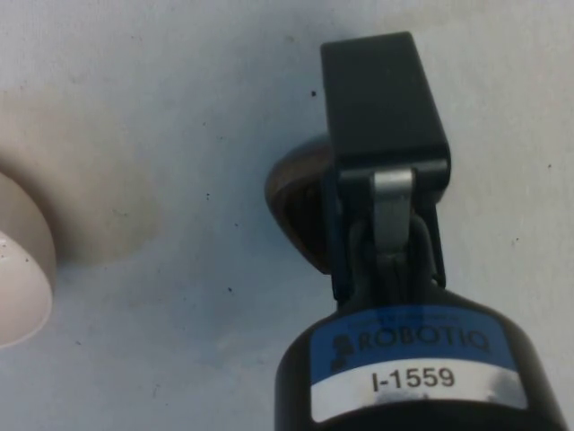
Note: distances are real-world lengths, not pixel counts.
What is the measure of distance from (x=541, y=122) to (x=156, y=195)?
0.650ft

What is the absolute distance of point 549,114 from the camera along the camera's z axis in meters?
0.26

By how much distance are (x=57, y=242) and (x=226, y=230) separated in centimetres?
9.9

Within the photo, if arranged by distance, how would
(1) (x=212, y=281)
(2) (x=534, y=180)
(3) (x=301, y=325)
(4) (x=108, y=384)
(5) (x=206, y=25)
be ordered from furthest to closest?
(4) (x=108, y=384) → (3) (x=301, y=325) → (1) (x=212, y=281) → (2) (x=534, y=180) → (5) (x=206, y=25)

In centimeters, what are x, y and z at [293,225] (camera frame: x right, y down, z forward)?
(0.2, 0.0, 28.2)

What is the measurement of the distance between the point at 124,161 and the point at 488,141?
0.600 ft

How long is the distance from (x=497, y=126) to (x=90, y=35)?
0.624 ft

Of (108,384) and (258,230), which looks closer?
(258,230)

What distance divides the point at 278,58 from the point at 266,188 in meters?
0.07

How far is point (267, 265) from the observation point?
33.7 centimetres

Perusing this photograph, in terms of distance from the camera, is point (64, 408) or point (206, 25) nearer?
point (206, 25)

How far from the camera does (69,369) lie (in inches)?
16.45

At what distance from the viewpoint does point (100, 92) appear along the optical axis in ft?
0.82

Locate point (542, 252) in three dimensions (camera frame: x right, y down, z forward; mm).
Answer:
(152, 16, 330)

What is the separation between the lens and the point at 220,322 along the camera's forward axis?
37.9 centimetres

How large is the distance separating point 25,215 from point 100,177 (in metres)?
0.04

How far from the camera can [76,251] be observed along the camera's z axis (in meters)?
0.33

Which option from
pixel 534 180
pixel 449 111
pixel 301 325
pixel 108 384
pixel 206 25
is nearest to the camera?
pixel 206 25

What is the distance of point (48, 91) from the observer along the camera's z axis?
0.25 meters

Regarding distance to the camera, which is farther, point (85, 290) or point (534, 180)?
point (85, 290)

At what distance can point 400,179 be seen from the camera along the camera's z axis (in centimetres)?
15.2

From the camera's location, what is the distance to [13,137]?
0.880 feet

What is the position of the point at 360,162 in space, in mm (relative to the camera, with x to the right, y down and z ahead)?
(20, -17, 153)
